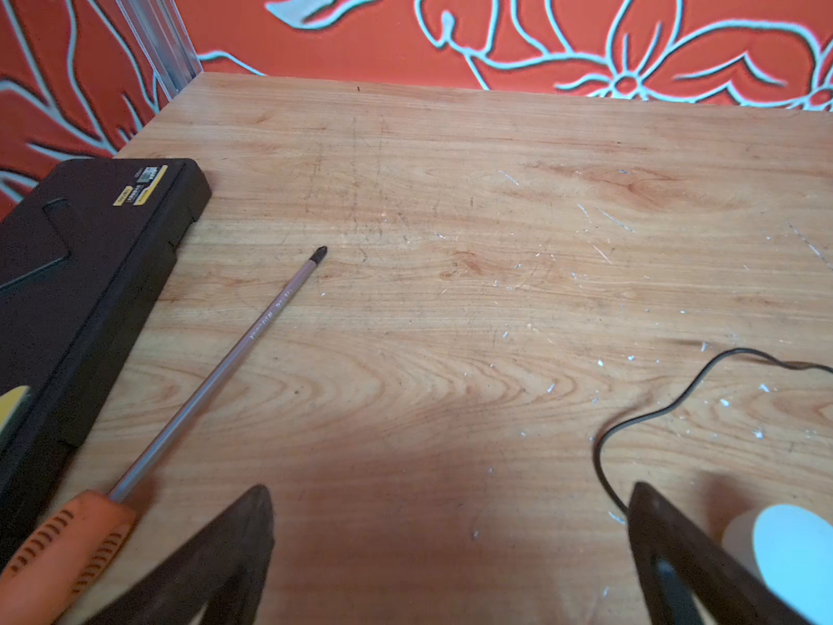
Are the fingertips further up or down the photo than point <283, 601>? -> In the photo, the fingertips appear further up.
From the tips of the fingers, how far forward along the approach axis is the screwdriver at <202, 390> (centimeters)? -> Estimated 7.3 cm.
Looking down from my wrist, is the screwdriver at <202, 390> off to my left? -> Yes
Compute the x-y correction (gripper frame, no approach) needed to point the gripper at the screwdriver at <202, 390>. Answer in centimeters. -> Shift 12.0 cm to the left and 2.6 cm down.
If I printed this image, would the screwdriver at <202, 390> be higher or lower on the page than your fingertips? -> In the image, the screwdriver at <202, 390> appears higher than the fingertips.
